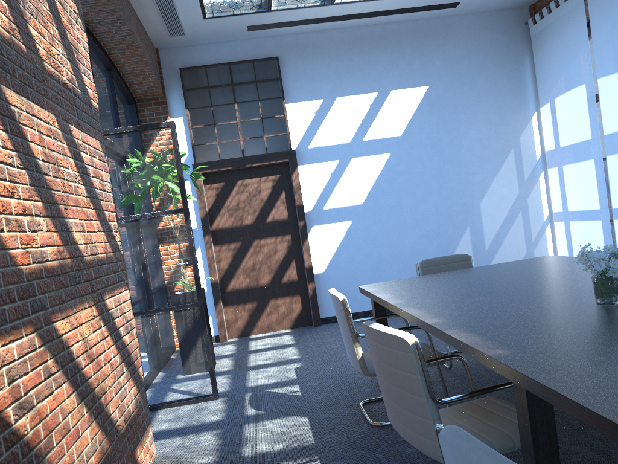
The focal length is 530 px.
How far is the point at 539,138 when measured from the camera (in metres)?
7.69

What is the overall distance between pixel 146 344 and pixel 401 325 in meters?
3.22

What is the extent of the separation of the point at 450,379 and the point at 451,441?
3.38m

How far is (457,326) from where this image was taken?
2619 mm

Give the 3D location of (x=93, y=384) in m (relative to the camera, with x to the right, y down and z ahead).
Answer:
(-1.07, 0.65, 2.66)

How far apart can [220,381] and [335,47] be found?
15.6 feet

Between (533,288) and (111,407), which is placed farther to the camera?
(533,288)

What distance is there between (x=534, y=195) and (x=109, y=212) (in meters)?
6.25

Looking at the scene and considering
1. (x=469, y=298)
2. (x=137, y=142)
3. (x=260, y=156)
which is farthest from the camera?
(x=260, y=156)

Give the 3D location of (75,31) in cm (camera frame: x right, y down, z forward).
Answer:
(-144, -137, 331)

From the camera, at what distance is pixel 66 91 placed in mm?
2935

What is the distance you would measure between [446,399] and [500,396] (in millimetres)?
1915

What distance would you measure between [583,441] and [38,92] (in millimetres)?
3356

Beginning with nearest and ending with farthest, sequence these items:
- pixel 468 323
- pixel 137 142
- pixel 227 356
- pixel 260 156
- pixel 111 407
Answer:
1. pixel 468 323
2. pixel 111 407
3. pixel 137 142
4. pixel 227 356
5. pixel 260 156

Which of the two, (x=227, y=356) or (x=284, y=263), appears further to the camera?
(x=284, y=263)

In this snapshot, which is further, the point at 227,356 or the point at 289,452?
the point at 227,356

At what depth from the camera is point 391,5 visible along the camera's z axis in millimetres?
6781

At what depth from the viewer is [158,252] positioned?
466cm

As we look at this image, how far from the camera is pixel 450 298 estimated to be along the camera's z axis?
11.2 feet

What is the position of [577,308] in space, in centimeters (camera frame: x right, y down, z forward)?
(132, 27, 263)

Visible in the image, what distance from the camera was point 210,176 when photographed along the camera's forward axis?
24.0 feet

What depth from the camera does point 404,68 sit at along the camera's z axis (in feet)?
24.4

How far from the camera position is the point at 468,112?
7.56 meters
